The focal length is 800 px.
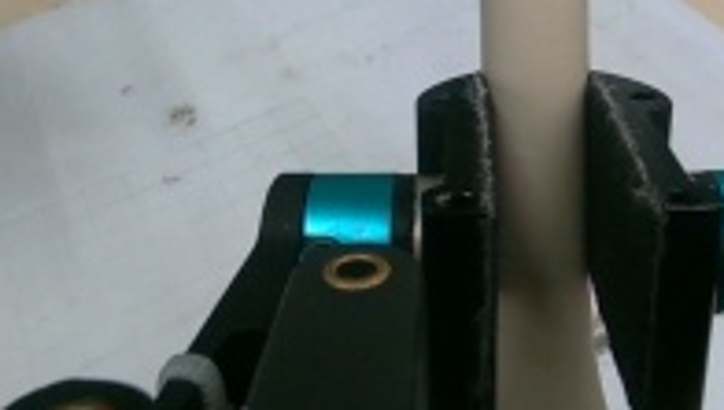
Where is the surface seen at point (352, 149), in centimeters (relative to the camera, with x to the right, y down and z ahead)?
(-0.4, -3.4, 47.8)

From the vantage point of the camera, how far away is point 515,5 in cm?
9.6

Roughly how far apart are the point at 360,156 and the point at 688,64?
213mm

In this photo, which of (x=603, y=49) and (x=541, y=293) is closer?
(x=541, y=293)

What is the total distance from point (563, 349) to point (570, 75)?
0.040m

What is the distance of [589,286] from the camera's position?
0.378ft

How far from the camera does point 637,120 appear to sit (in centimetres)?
9.1

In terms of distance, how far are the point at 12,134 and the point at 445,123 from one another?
0.496 m

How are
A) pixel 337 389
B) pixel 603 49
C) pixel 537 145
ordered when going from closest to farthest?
pixel 337 389, pixel 537 145, pixel 603 49

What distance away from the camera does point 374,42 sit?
1.782ft

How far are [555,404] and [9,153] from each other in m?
0.477

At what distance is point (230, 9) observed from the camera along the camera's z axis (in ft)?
1.937

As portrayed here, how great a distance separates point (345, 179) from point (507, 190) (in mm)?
28

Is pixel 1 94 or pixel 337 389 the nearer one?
pixel 337 389

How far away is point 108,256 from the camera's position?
454 millimetres

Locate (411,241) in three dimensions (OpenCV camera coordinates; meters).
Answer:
(0.005, 0.004, 0.083)

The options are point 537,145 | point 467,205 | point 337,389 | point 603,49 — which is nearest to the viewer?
point 337,389

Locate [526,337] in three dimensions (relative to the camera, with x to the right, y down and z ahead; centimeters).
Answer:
(2.3, 1.9, 11.4)

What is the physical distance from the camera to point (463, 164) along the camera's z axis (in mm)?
86

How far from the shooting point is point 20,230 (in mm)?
478

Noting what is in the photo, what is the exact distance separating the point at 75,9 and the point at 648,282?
2.009 ft

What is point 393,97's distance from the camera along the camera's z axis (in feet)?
1.650

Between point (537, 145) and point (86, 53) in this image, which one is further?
point (86, 53)
